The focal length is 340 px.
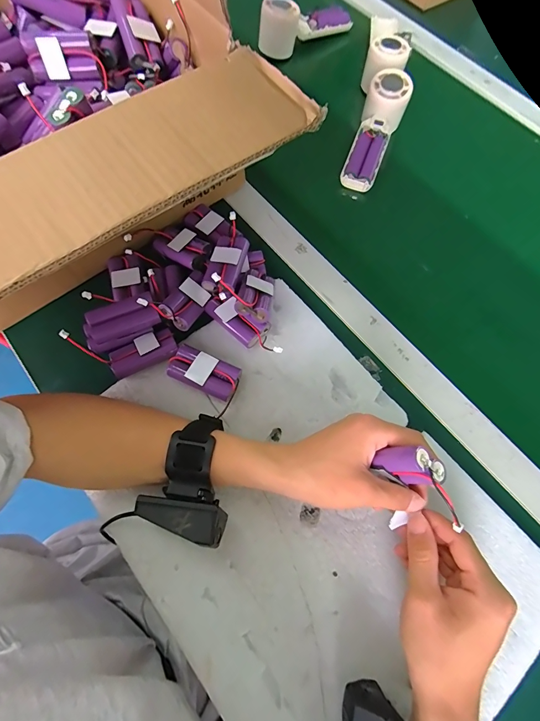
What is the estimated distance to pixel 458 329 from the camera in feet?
2.036

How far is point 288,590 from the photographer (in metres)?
0.286

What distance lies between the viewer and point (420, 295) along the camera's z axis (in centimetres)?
64.1

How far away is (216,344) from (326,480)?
0.182 metres

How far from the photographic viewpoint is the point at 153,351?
1.123ft

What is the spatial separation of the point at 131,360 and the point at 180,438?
11.5 centimetres

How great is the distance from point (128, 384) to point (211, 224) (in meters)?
0.206

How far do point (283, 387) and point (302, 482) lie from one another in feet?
0.366

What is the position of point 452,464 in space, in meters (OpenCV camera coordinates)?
(0.173, 0.099, 0.325)

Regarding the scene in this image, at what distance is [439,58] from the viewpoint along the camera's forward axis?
21.59 inches

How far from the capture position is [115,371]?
1.115 feet

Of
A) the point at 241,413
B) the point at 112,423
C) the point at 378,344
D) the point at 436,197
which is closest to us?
the point at 112,423

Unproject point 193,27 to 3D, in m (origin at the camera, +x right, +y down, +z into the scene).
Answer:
(-0.074, -0.323, 0.332)

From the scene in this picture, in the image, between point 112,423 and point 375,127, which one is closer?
point 112,423

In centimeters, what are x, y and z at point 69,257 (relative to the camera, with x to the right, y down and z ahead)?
(-12.7, -6.6, 21.8)

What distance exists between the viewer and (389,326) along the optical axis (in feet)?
1.274

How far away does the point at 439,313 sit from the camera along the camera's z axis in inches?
24.91

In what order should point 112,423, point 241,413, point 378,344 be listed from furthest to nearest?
point 378,344 → point 241,413 → point 112,423

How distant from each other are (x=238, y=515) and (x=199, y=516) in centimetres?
5.3

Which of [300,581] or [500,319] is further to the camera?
[500,319]

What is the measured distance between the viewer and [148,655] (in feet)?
0.953

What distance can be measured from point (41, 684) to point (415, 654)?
22.4cm

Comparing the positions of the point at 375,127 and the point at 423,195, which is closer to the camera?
the point at 375,127
